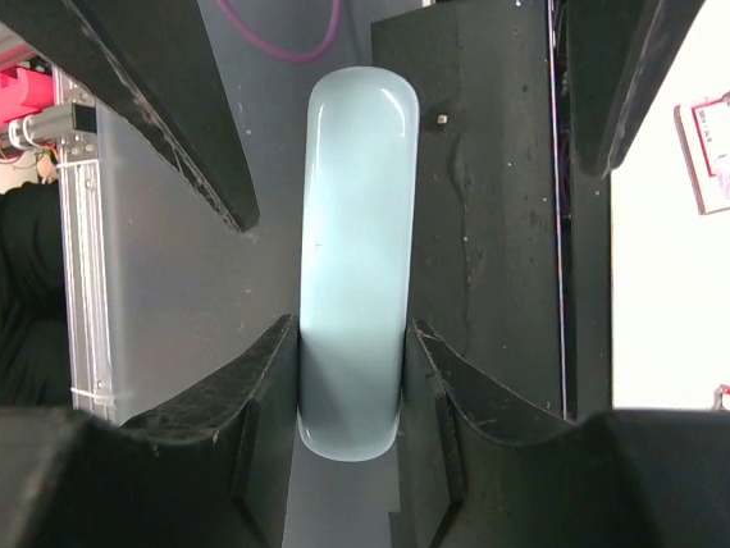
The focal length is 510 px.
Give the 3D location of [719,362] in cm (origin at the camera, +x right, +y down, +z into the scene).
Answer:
(21.1, 5.3, 30.0)

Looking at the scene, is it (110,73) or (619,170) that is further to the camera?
(619,170)

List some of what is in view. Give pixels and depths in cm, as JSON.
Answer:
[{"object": "pale blue stapler", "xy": [356, 254], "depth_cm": 12.8}, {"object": "black plate", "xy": [492, 215], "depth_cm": 36.2}]

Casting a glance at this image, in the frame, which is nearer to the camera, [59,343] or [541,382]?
[541,382]

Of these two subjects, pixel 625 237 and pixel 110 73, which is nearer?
pixel 110 73

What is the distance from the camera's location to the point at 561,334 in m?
0.345

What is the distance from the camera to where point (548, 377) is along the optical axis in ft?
1.151

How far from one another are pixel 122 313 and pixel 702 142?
0.574 metres

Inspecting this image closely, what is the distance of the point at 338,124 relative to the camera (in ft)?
0.404

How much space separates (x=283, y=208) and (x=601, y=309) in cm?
27.3

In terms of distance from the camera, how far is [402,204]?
126 mm

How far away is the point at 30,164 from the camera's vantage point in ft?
2.966

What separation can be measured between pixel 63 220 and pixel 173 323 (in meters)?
0.231

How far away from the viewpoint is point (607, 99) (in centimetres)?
10.0

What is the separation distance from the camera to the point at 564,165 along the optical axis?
0.340m

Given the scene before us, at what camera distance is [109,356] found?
59.9cm

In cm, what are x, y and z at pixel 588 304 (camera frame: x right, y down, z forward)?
(14.9, 2.0, 33.7)

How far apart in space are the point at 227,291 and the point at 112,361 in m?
0.215
